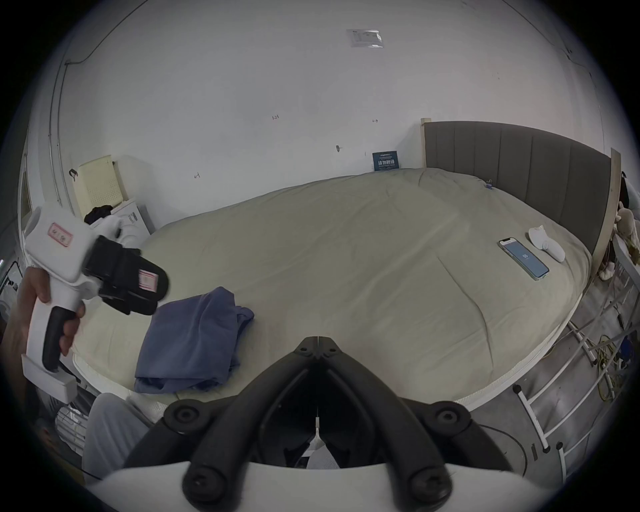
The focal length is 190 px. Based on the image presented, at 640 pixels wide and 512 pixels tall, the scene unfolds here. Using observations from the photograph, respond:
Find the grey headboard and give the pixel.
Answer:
(519, 166)

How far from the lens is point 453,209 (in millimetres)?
473

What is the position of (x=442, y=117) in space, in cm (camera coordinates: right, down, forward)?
(87.6, -99.7, 92.9)

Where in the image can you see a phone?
(523,259)

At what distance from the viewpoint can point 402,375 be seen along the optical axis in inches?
7.15

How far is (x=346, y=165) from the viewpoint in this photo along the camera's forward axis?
3.721 ft

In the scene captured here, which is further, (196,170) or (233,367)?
(196,170)

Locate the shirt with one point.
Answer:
(193, 339)

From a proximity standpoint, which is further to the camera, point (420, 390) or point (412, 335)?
point (412, 335)

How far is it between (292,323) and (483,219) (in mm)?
555

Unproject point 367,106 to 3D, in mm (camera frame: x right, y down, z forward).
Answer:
(299, -941, 923)

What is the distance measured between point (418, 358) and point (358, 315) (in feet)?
0.351

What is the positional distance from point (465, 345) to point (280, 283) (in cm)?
33.1

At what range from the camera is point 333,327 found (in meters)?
0.260

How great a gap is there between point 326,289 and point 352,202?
0.421m

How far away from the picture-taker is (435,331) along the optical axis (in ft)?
0.711

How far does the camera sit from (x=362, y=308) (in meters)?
0.278

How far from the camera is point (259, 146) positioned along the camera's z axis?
3.369 ft

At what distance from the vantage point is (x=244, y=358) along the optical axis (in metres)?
0.234

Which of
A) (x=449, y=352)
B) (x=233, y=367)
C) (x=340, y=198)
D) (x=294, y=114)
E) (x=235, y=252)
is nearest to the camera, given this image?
(x=449, y=352)
